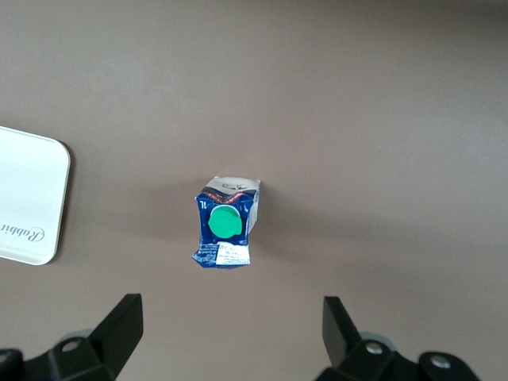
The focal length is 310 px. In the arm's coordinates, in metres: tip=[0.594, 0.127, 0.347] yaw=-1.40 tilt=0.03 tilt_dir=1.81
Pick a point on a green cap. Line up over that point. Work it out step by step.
Green cap: pixel (225, 222)
Where the gripper would land: (248, 234)
Gap right in the picture ~ -0.022 m
Gap up in the picture ~ 0.013 m
Picture right, in the arm's axes = (cos(yaw), sin(yaw)) = (cos(-1.40), sin(-1.40)) = (0.170, -0.985)
Picture up, in the arm's axes = (-sin(yaw), cos(yaw)) = (0.985, 0.170)
Move = gap right * picture right + gap up * picture up = -0.022 * (0.170, -0.985) + 0.013 * (0.985, 0.170) = (0.009, 0.024) m
New position = tip + move = (0.594, 0.127) + (0.009, 0.024) = (0.603, 0.151) m
Distance to move = sqrt(0.009**2 + 0.024**2) = 0.026 m
Lined up to begin with (within 0.02 m)? 0.026 >= 0.02, so no
